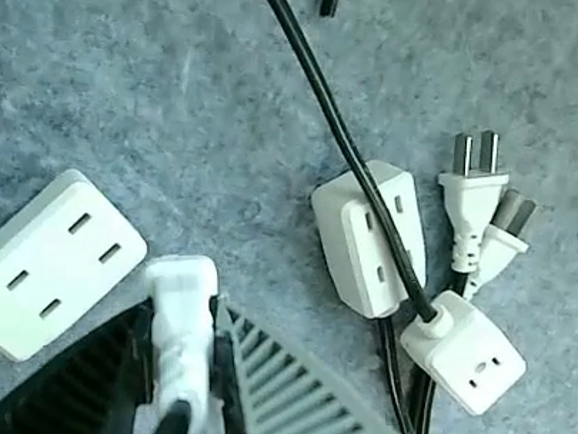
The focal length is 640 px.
> To line the small cube socket @ [468, 359] up vertically with the white outlet socket @ [46, 264] in the picture, must the small cube socket @ [468, 359] slide to the right?
No.
> If someone accidentally deleted half the image and the small cube socket @ [468, 359] vanished, which half went, right or left?
Right.
> Scanning upward from the bottom edge of the image, which of the white outlet socket @ [46, 264] or the small cube socket @ [468, 359] do you hit last?
The white outlet socket.
